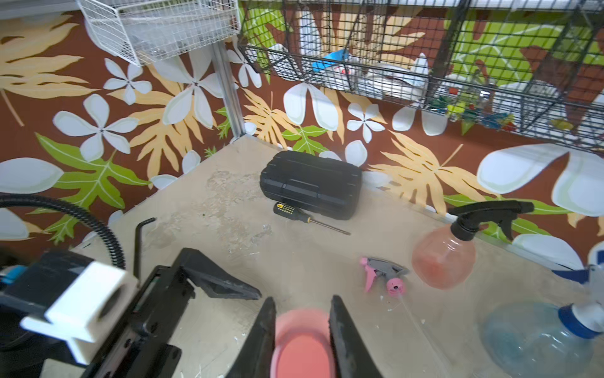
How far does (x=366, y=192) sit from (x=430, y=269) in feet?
0.77

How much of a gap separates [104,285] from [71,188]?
1.878 ft

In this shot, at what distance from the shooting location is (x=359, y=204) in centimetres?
54.4

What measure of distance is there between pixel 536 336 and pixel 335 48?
0.54m

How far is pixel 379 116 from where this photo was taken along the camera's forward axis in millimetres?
490

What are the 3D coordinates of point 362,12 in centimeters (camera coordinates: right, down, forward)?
(11.1, -29.6, 38.2)

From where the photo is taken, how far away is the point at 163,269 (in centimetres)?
20.8

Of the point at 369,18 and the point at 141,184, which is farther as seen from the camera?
the point at 141,184

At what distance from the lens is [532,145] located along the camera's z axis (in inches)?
14.16

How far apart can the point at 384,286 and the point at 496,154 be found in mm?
313

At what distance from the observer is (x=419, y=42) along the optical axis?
366 mm

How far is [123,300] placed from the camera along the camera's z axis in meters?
0.14

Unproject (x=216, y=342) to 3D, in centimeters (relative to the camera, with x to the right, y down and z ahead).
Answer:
(-14.2, 24.3, 35.8)

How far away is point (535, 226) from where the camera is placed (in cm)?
42.6

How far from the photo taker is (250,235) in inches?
19.60

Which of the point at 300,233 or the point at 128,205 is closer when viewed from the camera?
the point at 300,233

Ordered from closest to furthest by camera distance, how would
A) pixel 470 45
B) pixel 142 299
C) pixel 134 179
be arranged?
pixel 142 299, pixel 470 45, pixel 134 179
